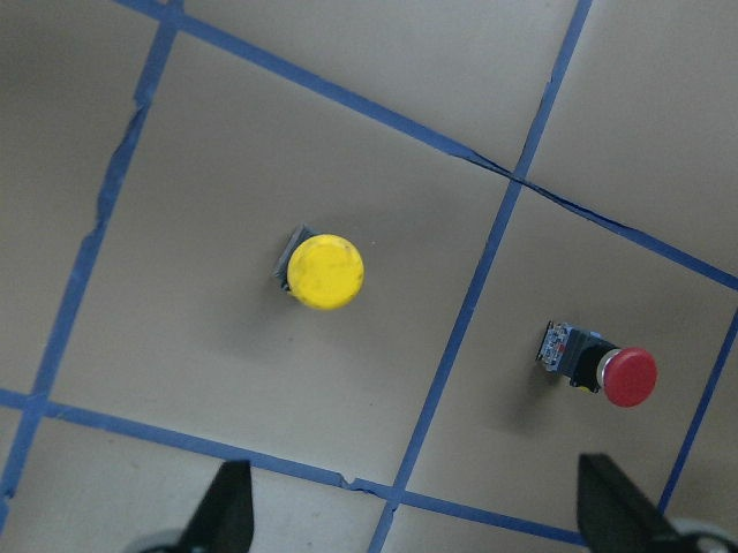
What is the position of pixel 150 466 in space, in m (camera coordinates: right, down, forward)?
(-0.136, 0.117, 0.331)

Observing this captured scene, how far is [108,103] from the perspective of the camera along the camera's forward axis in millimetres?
296

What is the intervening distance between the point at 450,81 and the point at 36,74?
240mm

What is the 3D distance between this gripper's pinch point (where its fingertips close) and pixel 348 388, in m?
0.20

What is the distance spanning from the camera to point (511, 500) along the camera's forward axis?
1.344 feet

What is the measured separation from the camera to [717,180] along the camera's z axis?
41.8 centimetres

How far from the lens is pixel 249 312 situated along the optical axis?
334 mm

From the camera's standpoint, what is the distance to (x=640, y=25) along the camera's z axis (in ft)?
1.25

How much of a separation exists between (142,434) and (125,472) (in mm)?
26

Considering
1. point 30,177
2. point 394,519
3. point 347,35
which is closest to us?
point 30,177

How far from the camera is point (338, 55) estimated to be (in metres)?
0.33

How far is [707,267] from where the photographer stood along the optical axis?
1.401 ft

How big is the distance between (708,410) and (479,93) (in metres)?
0.33

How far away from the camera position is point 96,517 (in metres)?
0.33

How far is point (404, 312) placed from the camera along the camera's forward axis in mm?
363

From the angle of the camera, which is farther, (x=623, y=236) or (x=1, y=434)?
(x=623, y=236)

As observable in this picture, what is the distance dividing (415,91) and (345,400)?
208 millimetres

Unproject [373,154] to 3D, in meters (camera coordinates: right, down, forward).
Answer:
(0.001, -0.078, 0.342)

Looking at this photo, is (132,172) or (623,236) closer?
(132,172)

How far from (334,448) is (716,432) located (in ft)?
1.09

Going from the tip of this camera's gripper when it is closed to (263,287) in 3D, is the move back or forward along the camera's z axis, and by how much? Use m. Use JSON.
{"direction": "forward", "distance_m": 0.174}

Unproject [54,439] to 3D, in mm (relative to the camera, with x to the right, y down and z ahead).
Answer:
(-186, 96, 313)

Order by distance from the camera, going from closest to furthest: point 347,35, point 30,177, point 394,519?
1. point 30,177
2. point 347,35
3. point 394,519

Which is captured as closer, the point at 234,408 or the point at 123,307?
the point at 123,307

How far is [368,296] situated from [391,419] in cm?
8.9

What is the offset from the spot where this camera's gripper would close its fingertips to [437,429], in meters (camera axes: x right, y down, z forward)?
(0.035, 0.051, 0.223)

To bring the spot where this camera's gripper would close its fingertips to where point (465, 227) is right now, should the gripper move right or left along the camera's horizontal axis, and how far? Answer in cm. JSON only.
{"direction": "right", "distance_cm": 5.2}
